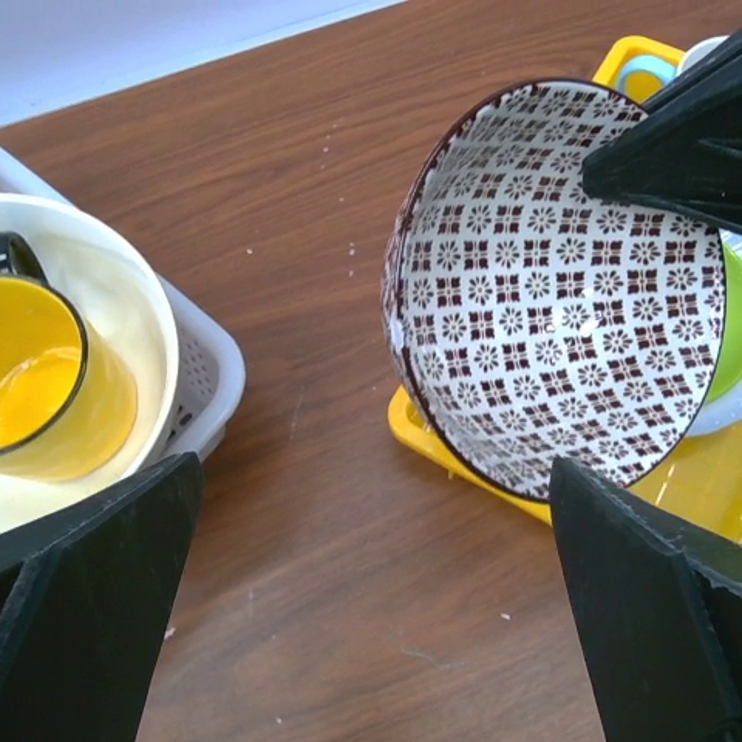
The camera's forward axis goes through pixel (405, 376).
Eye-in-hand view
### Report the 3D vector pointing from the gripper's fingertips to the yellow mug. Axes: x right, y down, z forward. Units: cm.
(-20.9, -1.6, 18.5)

